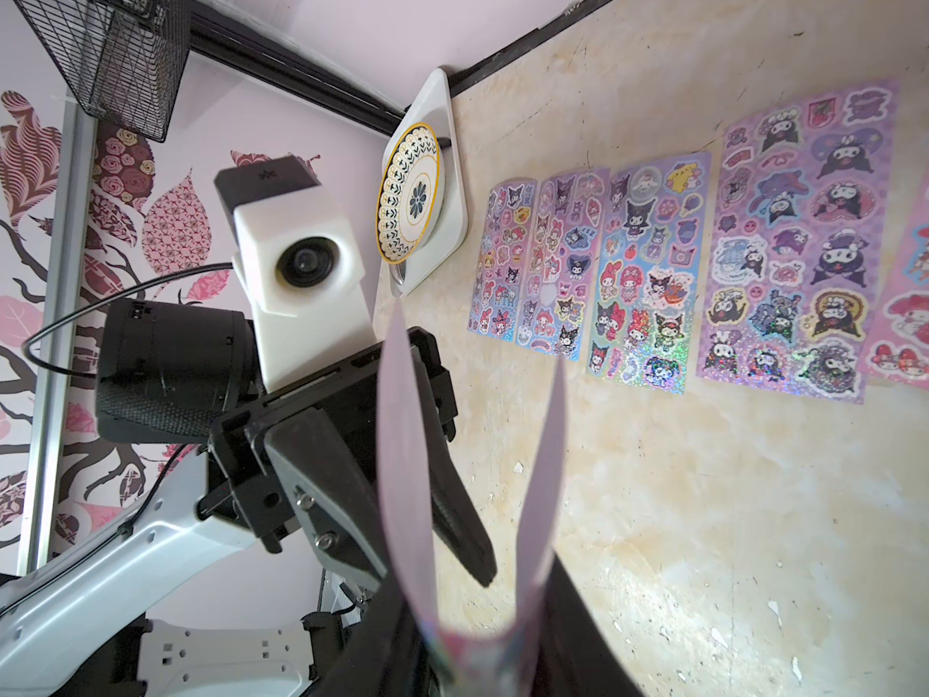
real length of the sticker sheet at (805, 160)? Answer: 169 mm
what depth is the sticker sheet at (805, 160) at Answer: 243 mm
